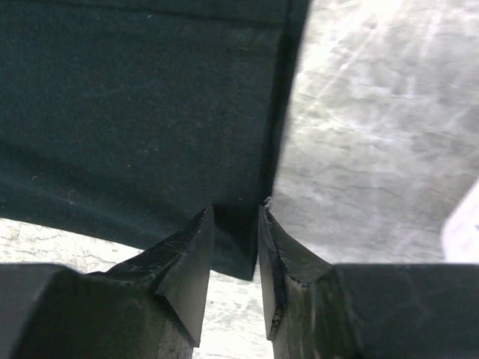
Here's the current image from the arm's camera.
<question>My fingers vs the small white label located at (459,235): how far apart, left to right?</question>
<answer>right by 9.9cm</answer>
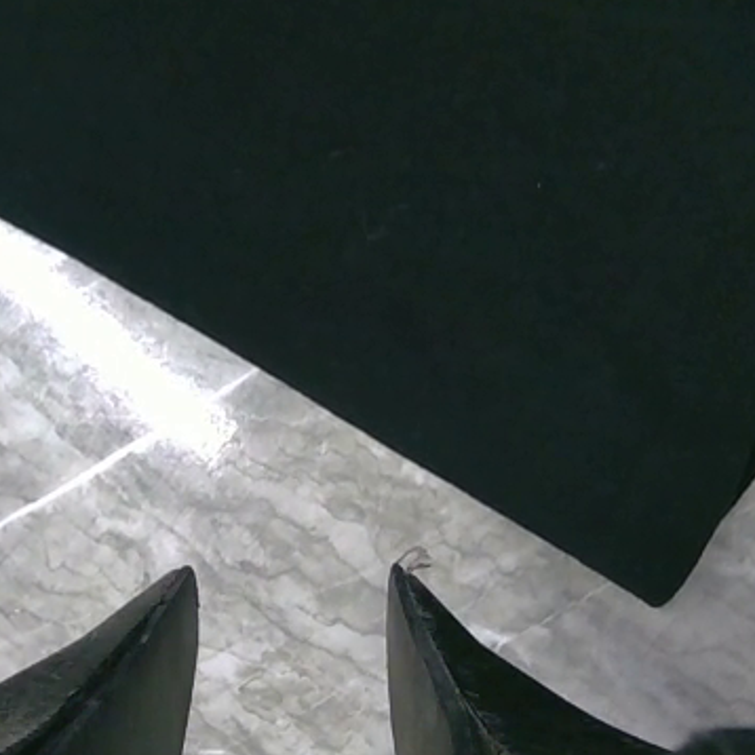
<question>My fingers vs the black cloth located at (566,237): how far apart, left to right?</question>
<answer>right by 6.4cm</answer>
